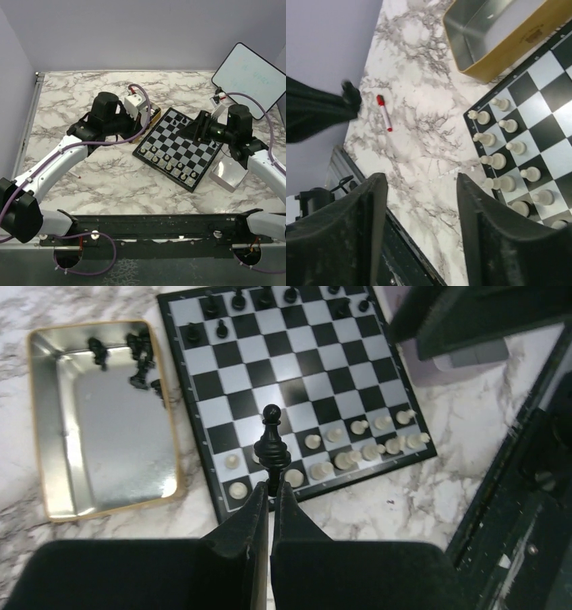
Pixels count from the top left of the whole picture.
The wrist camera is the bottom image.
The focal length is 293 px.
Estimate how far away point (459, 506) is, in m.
0.380
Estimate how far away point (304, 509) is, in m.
0.345
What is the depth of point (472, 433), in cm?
40.4
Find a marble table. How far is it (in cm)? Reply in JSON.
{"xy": [432, 509], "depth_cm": 37.3}
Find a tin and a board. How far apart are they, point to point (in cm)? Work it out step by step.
Tin: pixel (101, 421), depth ≈ 32.3 cm
Board: pixel (297, 360), depth ≈ 35.9 cm
Difference across the image ≈ 23.2 cm
Depth difference = 35.9 - 32.3 = 3.6 cm
Straight-line distance = sqrt(difference across the image^2 + depth difference^2) = sqrt(23.2^2 + 3.6^2) = 23.5 cm
